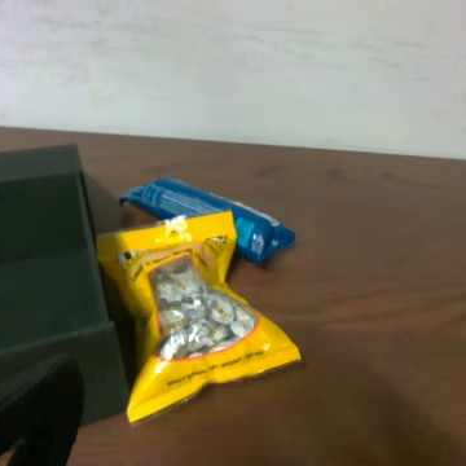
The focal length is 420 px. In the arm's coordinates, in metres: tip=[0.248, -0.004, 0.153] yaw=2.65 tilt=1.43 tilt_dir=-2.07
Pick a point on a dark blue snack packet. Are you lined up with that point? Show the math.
Dark blue snack packet: pixel (168, 198)
Where the gripper would land if lowered vertically: below the image
Error right in the image ≈ -0.104 m
Error up in the image ≈ 0.296 m
Image right, in the arm's axes = (cos(yaw), sin(yaw)) = (cos(2.65), sin(2.65)) = (-0.882, 0.472)
Image up, in the arm's axes = (-sin(yaw), cos(yaw)) = (-0.472, -0.882)
Move = error right × image right + error up × image up = -0.104 × (-0.882, 0.472) + 0.296 × (-0.472, -0.882) = (-0.048, -0.310) m
Goal = tip + move = (0.248, -0.004) + (-0.048, -0.310) = (0.200, -0.314) m
Length of the move = √((-0.048)² + (-0.310)²) = 0.314 m
Lined up (within 0.02 m)? 0.314 ≥ 0.02, so no
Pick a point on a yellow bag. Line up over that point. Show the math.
Yellow bag: pixel (209, 341)
Where the gripper would land if lowered vertically: below the image
Error right in the image ≈ -0.040 m
Error up in the image ≈ 0.127 m
Image right, in the arm's axes = (cos(yaw), sin(yaw)) = (cos(2.65), sin(2.65)) = (-0.882, 0.472)
Image up, in the arm's axes = (-sin(yaw), cos(yaw)) = (-0.472, -0.882)
Move = error right × image right + error up × image up = -0.040 × (-0.882, 0.472) + 0.127 × (-0.472, -0.882) = (-0.025, -0.131) m
Goal = tip + move = (0.248, -0.004) + (-0.025, -0.131) = (0.223, -0.135) m
Length of the move = √((-0.025)² + (-0.131)²) = 0.133 m
Lined up already (within 0.02 m)? 0.133 ≥ 0.02, so no
